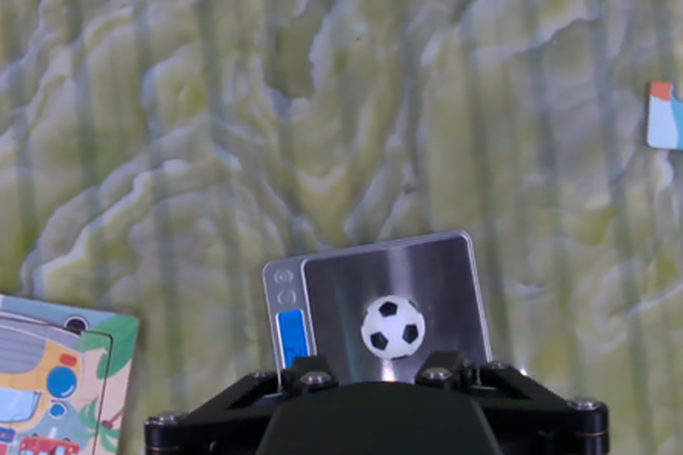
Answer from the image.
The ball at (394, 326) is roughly 0.04 metres across.
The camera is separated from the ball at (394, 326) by 0.40 metres.
